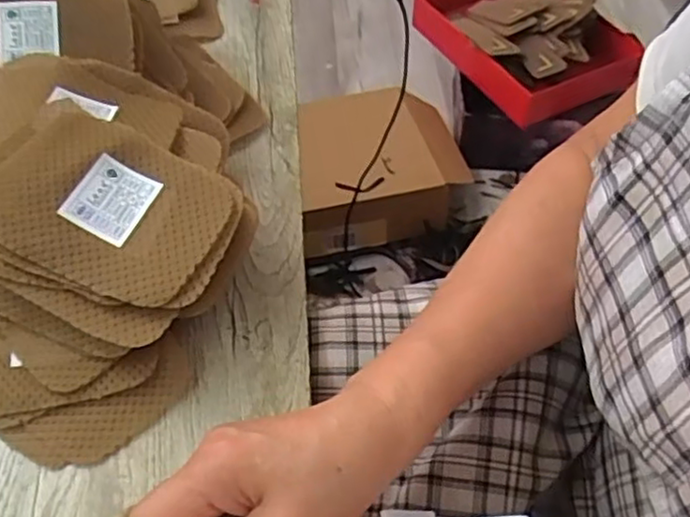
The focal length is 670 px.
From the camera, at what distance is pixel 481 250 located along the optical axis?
0.363 meters

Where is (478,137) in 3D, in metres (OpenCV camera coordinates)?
(0.232, -0.211, 1.204)

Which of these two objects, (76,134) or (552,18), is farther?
(552,18)

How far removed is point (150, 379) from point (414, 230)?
0.798 metres

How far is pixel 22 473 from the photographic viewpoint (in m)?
0.351

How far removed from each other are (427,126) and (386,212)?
18.7cm

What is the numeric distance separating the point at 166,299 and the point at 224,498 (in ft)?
0.398

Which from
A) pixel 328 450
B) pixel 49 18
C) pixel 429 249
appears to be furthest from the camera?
pixel 429 249

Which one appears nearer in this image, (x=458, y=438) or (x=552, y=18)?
(x=458, y=438)

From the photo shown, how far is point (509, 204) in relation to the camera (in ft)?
1.262

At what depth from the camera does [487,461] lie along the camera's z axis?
366 millimetres

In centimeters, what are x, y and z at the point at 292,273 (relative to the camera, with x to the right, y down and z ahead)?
(-3.4, 1.0, 44.1)

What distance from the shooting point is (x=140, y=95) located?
0.461m

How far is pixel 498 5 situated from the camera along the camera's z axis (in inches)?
48.98

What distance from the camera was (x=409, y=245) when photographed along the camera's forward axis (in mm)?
1132

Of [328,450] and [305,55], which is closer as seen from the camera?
[328,450]

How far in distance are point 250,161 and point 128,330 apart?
0.189 metres

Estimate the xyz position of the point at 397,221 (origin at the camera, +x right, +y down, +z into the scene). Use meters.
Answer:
(0.084, -0.060, 1.115)

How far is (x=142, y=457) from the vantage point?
35.9 centimetres

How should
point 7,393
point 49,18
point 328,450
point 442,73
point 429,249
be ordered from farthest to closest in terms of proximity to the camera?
1. point 442,73
2. point 429,249
3. point 49,18
4. point 7,393
5. point 328,450

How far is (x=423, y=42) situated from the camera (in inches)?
53.29

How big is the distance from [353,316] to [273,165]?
0.447ft

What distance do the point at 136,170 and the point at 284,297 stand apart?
119 mm
